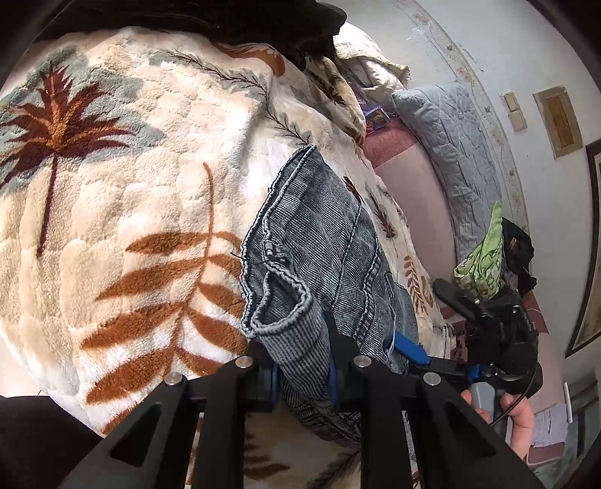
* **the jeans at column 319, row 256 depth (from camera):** 147 mm
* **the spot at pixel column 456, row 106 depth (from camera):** 507 mm
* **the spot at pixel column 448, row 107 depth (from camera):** 491 mm
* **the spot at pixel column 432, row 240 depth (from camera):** 690 mm
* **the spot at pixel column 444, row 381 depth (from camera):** 63 mm
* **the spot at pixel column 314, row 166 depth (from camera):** 169 mm
